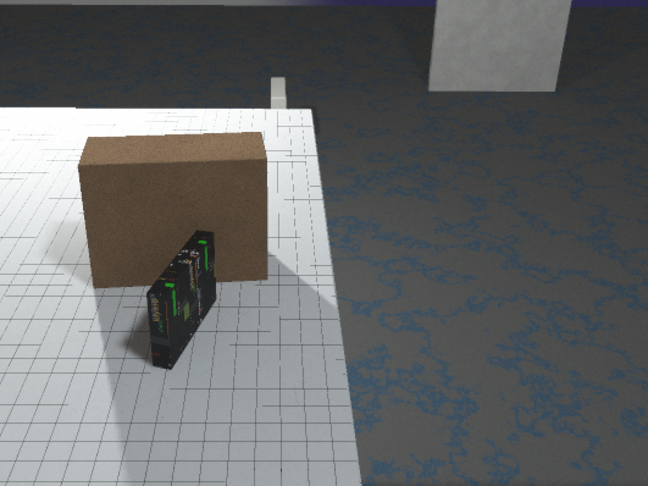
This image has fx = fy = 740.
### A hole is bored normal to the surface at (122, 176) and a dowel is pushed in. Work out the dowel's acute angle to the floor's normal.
around 90°

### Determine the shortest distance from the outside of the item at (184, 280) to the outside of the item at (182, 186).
around 0.027 m

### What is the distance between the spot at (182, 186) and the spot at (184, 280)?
around 0.115 m

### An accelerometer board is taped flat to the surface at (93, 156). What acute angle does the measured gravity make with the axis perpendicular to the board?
around 0°

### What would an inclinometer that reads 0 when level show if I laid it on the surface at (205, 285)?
around 90°

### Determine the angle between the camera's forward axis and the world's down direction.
around 60°

